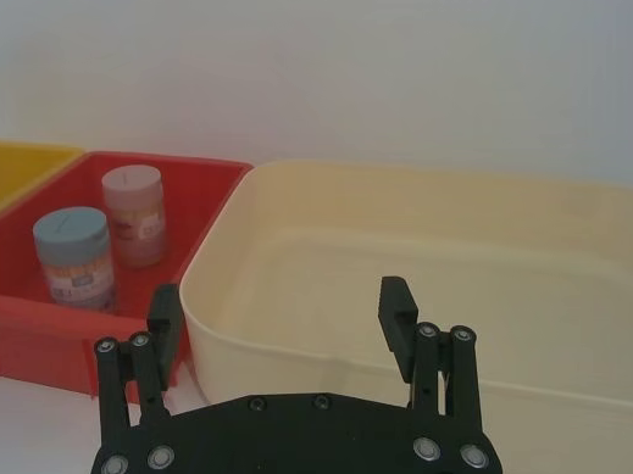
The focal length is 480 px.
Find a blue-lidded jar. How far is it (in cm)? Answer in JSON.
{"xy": [71, 235], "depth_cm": 31.6}
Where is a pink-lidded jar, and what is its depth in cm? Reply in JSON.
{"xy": [131, 187], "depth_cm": 38.9}
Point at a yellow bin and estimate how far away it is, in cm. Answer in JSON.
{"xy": [4, 168], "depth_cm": 51.7}
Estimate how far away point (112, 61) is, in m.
0.522
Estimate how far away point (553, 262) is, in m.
0.430
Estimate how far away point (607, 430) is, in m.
0.191
